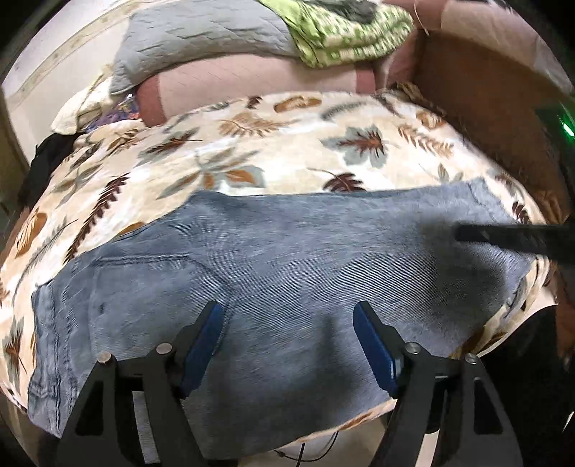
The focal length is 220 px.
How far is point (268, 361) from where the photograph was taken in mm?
134

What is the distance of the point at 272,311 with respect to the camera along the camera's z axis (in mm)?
160

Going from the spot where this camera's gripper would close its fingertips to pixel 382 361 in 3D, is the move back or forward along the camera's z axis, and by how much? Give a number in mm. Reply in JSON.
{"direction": "back", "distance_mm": 59}

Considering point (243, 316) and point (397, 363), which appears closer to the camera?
point (397, 363)

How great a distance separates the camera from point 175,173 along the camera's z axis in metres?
0.31

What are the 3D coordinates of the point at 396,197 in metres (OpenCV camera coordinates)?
(0.132, -0.060, 0.237)

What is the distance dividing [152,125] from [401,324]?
765mm

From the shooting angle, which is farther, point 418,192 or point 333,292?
point 418,192

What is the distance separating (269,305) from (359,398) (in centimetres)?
9.6

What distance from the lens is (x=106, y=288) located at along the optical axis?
0.14 m

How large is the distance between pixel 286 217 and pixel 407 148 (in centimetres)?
30.5

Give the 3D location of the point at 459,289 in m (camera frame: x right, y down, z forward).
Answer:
(0.168, 0.042, 0.163)

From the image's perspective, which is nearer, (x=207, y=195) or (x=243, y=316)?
(x=243, y=316)

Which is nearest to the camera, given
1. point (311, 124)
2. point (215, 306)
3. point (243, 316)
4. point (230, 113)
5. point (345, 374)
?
point (215, 306)

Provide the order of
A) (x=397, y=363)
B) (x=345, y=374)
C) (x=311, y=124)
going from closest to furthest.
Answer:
(x=397, y=363)
(x=345, y=374)
(x=311, y=124)

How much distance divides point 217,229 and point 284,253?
7.1cm

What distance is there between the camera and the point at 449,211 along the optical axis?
0.21 meters

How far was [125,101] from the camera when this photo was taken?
431mm

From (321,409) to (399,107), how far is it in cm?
74.1

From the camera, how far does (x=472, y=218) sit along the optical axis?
0.676 ft

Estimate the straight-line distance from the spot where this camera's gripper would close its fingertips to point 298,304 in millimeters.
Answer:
35

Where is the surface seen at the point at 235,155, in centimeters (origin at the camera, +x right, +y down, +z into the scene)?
(-8.2, -14.8, 32.7)

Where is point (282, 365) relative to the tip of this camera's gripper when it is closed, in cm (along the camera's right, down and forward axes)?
(-0.2, 4.5, 0.2)

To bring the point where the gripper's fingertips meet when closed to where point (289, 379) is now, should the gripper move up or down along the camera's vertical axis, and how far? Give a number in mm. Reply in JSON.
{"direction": "down", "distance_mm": 53}

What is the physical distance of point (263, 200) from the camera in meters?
0.23

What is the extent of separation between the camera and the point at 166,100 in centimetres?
47.8

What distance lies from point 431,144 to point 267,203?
1.310 ft
